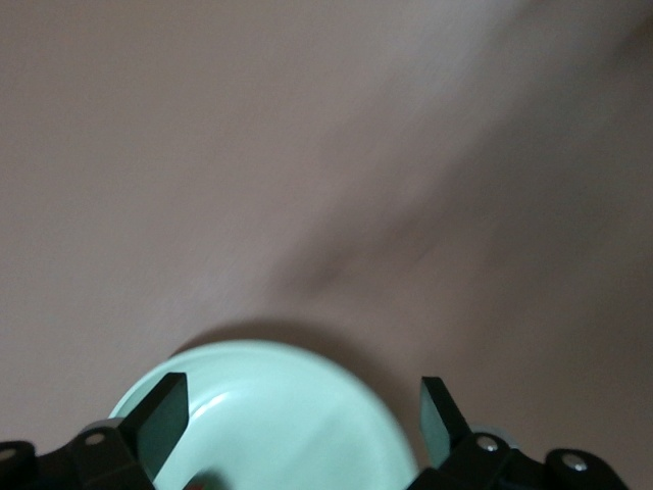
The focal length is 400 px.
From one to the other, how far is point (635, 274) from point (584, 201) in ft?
0.177

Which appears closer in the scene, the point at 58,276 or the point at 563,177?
the point at 563,177

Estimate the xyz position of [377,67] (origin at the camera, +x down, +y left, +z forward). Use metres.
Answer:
(-0.106, -0.028, 0.231)

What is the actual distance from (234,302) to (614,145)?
0.246 meters

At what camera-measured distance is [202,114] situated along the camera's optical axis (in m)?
0.238

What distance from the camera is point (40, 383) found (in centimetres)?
26.2

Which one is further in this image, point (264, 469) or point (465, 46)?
point (264, 469)

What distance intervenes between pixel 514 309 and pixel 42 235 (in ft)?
0.988

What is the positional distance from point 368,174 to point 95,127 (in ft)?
0.561

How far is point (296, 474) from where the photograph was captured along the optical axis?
254mm

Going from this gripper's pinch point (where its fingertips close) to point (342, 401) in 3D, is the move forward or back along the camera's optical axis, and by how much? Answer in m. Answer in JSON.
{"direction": "forward", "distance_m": 0.079}

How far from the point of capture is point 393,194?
0.238m

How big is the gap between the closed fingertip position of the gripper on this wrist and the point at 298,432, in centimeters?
10.2

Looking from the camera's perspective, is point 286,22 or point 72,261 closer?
point 286,22

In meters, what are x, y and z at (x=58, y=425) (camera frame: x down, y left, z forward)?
(0.119, 0.183, 0.264)

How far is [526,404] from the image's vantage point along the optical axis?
246 mm

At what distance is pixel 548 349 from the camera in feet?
0.793

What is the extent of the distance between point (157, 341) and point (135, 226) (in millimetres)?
75

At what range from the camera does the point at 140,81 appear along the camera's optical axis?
0.780 feet

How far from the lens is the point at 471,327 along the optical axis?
243mm

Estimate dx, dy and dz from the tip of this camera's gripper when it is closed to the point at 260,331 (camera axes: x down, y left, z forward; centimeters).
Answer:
(-1.1, 3.3, 8.5)

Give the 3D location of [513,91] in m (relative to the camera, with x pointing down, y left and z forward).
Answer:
(-0.092, -0.107, 0.228)

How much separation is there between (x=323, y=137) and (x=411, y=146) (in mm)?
52

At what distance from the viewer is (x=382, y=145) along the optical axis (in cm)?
23.5

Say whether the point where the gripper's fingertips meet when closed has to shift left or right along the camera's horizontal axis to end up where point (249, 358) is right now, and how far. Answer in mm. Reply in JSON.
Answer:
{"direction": "left", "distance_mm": 39}
